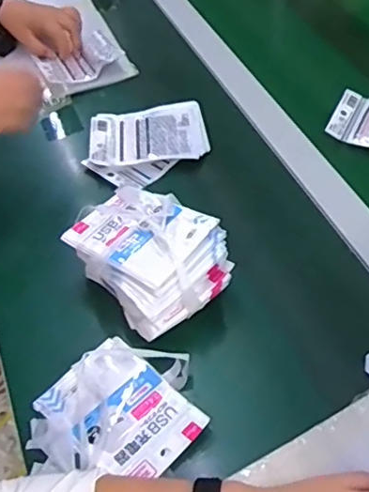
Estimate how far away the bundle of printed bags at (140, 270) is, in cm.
61.9
